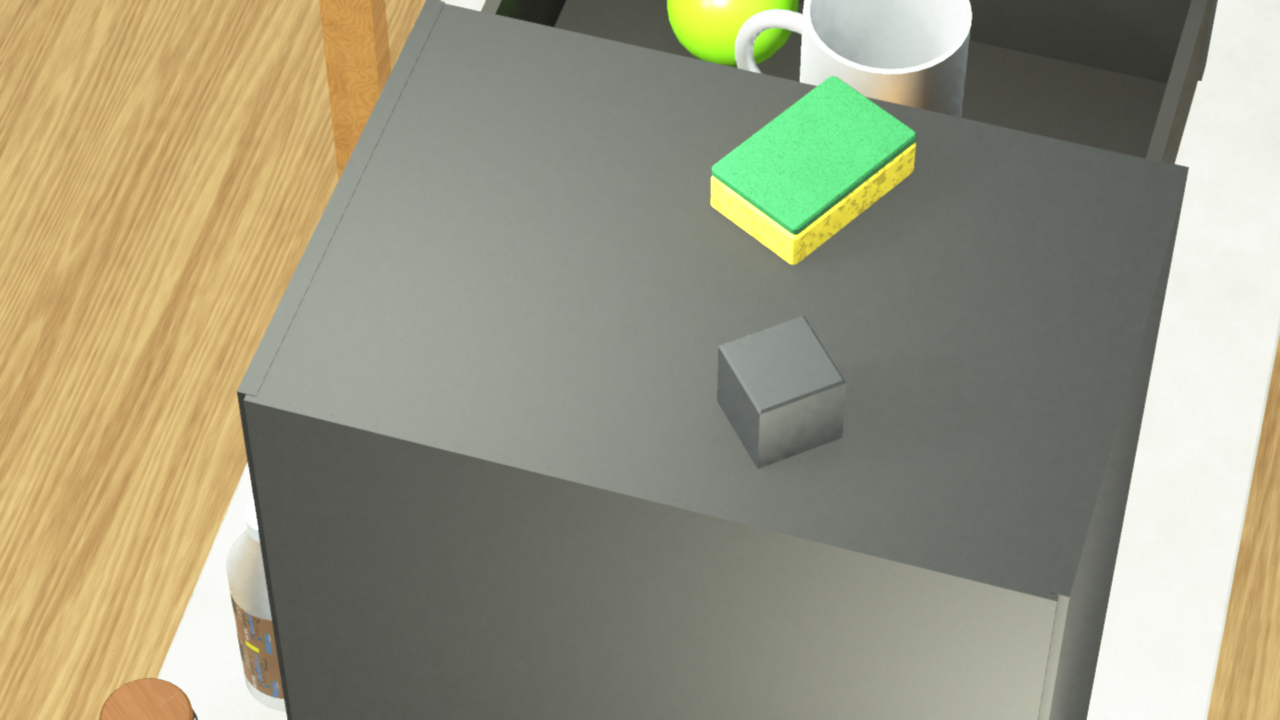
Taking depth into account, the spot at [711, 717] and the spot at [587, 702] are 7 cm apart.
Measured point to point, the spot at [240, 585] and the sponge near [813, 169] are 58 cm apart.
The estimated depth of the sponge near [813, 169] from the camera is 164 cm.
